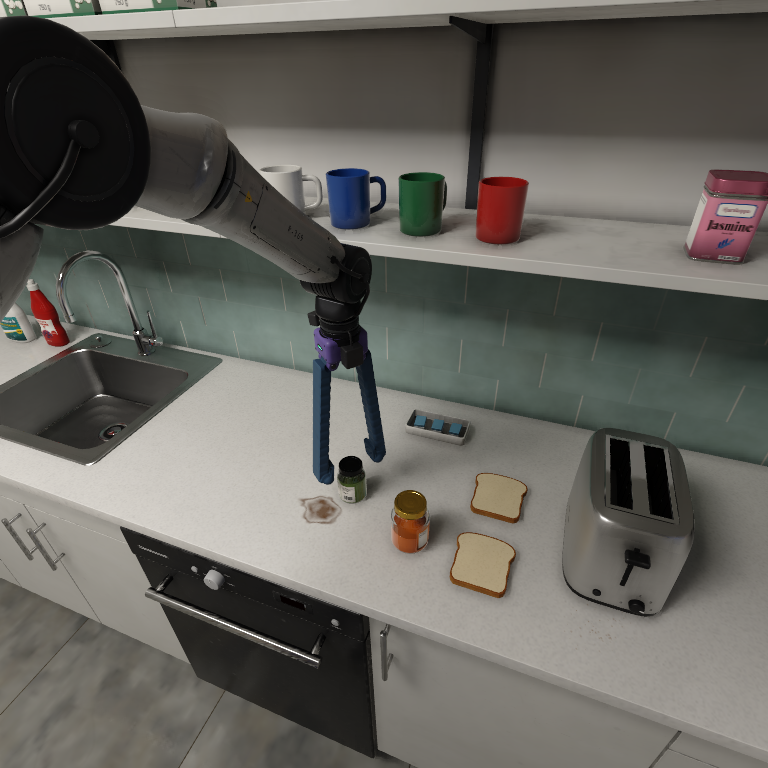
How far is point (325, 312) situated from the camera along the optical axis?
735 millimetres

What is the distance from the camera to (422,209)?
812mm

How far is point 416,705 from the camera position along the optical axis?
1.044m

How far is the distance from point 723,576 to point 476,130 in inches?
36.77

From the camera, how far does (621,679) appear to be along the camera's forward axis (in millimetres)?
712

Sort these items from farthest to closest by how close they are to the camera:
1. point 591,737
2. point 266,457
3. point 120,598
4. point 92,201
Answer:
point 120,598 > point 266,457 > point 591,737 > point 92,201

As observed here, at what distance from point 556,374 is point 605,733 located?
702 millimetres

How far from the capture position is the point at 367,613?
82.4cm

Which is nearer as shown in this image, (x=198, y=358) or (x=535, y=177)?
(x=535, y=177)

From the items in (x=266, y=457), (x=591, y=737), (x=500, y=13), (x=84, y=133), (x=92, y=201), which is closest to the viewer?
(x=84, y=133)

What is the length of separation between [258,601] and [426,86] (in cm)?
109.4

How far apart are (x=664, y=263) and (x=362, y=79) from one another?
0.669 m

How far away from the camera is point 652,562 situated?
0.716 metres

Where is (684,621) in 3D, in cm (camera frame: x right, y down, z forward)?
(49.4, 39.1, 78.3)

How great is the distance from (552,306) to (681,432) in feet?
1.400

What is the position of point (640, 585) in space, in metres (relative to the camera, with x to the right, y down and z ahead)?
(0.402, 0.316, 0.747)

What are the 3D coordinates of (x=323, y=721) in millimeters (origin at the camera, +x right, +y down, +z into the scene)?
(-162, 906, 1278)

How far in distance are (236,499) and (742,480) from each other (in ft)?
3.599

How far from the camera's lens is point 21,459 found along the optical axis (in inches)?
44.64

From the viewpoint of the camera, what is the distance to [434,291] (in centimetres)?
113.4

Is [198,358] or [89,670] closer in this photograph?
[198,358]

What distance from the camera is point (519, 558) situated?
0.886 meters

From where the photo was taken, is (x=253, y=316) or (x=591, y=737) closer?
(x=591, y=737)
